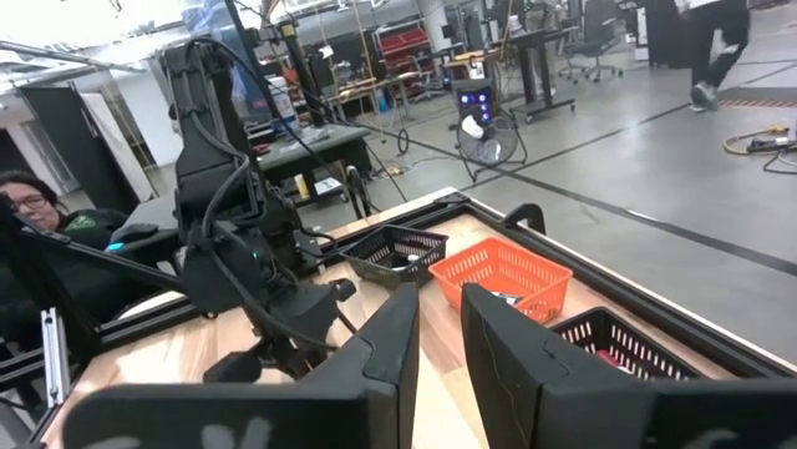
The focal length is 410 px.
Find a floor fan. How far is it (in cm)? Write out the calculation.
Location: (488, 136)
Edges: (458, 136), (509, 113)
Size in pixels = sqrt((509 - 458)^2 + (136 - 113)^2) = 56 px
Real size ≈ 50.7 cm
Depth = focal length * real size / size in pixels = 410 * 50.7 / 56 = 371.2 cm
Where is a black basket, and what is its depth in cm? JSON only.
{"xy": [380, 251], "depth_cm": 72.7}
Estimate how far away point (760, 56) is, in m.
4.289
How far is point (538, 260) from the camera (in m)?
0.505
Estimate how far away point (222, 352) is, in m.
0.595
